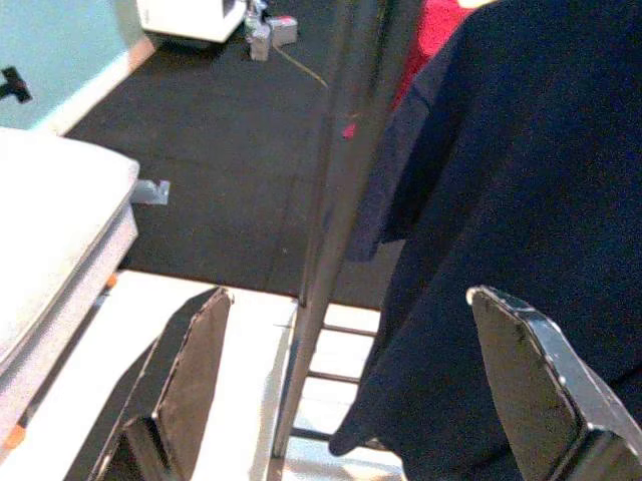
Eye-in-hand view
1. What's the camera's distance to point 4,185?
about 25.2 in
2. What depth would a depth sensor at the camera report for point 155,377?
about 2.9 in
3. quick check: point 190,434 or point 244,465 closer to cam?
point 190,434
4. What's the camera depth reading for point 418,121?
about 14.4 in
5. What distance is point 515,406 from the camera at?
about 3.4 in
